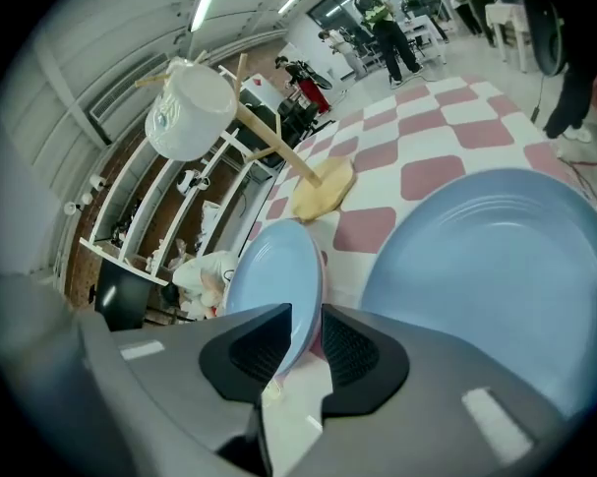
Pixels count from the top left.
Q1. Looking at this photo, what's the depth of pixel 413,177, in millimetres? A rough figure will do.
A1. It's roughly 156mm from the lens.

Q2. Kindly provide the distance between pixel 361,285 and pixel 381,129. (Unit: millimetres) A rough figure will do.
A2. They're about 305mm apart.

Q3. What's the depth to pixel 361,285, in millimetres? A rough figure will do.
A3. Approximately 158mm.

